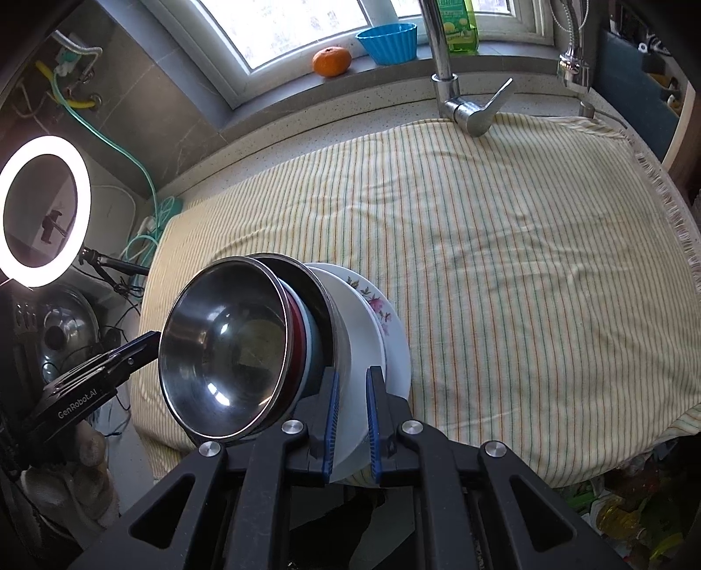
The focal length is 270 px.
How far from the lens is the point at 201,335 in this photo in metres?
0.159

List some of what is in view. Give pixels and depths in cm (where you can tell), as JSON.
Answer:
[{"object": "shiny steel bowl", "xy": [227, 351], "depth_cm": 15.9}, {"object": "ring light", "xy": [43, 211]}]

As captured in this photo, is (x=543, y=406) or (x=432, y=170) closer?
(x=543, y=406)

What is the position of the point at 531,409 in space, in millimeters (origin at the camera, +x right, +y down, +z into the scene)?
(149, 87, 176)

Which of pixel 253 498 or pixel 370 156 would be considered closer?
pixel 253 498

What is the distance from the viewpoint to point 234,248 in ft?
1.133

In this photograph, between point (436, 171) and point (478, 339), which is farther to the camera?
point (436, 171)

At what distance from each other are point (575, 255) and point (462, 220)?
0.126 metres

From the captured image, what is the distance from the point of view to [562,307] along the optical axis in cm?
18.9

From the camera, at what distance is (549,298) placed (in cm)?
19.7

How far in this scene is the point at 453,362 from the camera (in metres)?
0.210

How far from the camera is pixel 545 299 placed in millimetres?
198

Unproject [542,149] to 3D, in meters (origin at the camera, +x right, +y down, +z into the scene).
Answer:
(0.243, -0.197, 0.239)

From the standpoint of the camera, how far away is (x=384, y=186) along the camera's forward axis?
0.294 m

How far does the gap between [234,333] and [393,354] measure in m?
0.115

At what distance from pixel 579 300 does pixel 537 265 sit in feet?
0.178

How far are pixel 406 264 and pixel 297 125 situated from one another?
0.407 metres

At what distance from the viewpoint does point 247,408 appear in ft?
0.484
